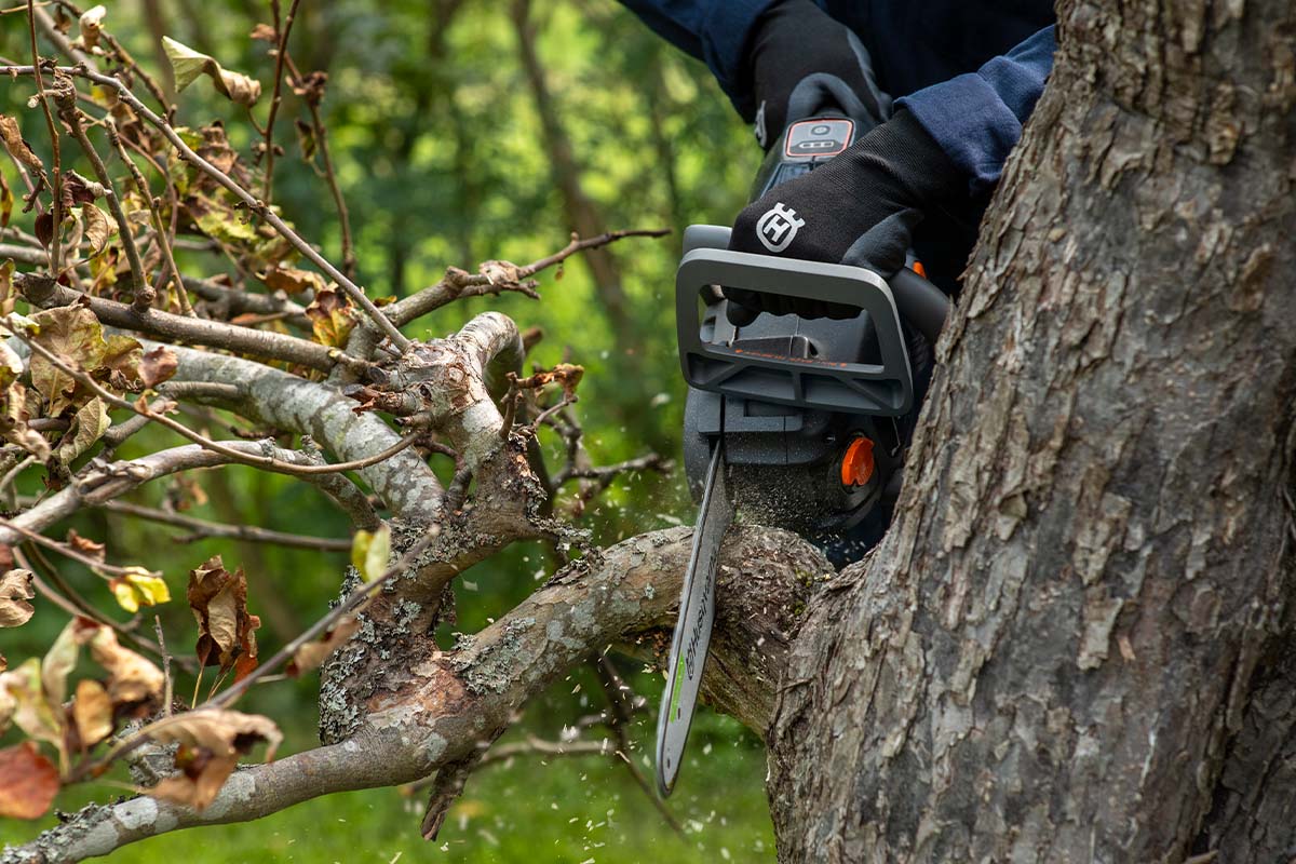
The depth gap between the navy blue sleeve located at [985, 108] and the farther bare branch located at [497, 280] is 194 mm.
Measured from the camera, the black glove located at [847, 212] is 1081 mm away.
The direct distance between the black glove located at [847, 212] and the bare branch located at [497, 280] works out to 299 mm.
Out of the tree branch located at [184, 325] and the point at [1158, 130], closest to the camera is the point at [1158, 130].
Measured in 3D, the distance from the navy blue sleeve located at [985, 108] to the chainsaw motor housing located at [804, 370] is 195 mm.
